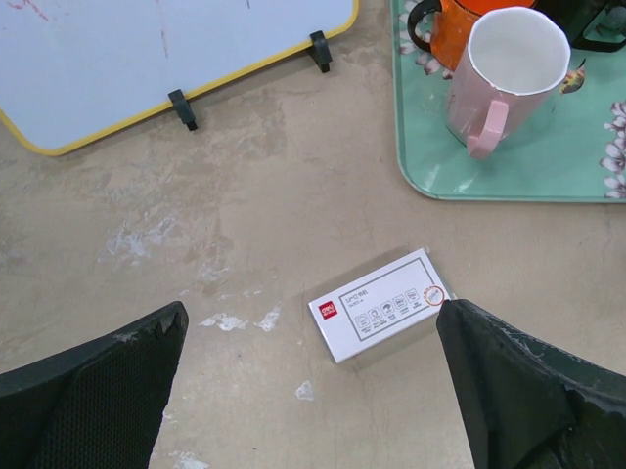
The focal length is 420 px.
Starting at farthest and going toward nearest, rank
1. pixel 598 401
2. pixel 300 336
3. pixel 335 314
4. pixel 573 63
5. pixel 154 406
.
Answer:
1. pixel 573 63
2. pixel 300 336
3. pixel 335 314
4. pixel 154 406
5. pixel 598 401

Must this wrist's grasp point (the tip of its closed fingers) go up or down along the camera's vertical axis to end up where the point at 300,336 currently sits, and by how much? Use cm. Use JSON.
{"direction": "down", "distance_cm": 6.5}

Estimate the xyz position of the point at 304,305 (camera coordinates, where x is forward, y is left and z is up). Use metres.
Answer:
(0.385, 0.007, -0.065)

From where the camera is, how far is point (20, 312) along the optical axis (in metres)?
0.393

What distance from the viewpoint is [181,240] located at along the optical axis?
40.7 centimetres

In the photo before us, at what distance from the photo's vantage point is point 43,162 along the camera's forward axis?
1.427 ft

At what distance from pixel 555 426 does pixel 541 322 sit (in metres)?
0.339

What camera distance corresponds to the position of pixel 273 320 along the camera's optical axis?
382 millimetres

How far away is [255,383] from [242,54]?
0.308 meters

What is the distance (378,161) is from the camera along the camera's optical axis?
423 mm

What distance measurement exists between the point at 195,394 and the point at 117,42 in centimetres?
31.7

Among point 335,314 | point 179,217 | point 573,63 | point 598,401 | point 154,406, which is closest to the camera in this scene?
point 598,401

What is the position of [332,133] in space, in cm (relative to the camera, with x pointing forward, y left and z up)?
(43.3, -2.0, 10.4)

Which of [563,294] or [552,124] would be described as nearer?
[563,294]

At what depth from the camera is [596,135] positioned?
418mm

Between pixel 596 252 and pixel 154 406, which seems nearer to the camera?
pixel 154 406

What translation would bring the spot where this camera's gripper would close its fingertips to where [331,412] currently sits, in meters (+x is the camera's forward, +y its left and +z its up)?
(0.210, -0.013, -0.127)

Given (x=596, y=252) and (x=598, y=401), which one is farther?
(x=596, y=252)

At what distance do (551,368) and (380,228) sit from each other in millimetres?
321

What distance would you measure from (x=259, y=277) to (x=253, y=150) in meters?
0.130

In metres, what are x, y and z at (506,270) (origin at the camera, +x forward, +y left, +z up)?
(0.386, -0.184, -0.034)

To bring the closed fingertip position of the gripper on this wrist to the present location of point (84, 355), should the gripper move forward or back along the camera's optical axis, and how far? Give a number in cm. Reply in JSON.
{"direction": "back", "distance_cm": 4.8}

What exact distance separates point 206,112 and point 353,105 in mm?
153

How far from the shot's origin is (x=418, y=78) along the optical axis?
1.458 feet

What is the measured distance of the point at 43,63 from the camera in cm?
38.0

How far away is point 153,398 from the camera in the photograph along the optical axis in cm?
12.4

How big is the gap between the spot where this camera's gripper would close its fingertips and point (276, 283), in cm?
24.7
